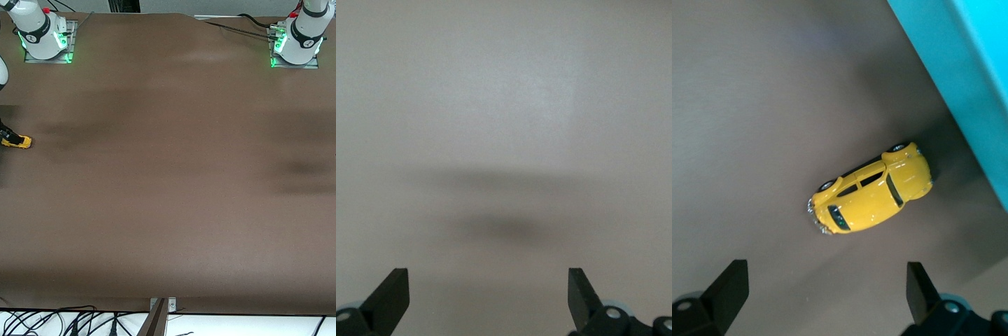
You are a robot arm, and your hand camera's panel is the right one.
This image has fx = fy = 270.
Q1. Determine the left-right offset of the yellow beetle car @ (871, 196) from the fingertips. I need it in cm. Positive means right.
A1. 2.9

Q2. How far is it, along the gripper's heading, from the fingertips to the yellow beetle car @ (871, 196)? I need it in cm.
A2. 5.1

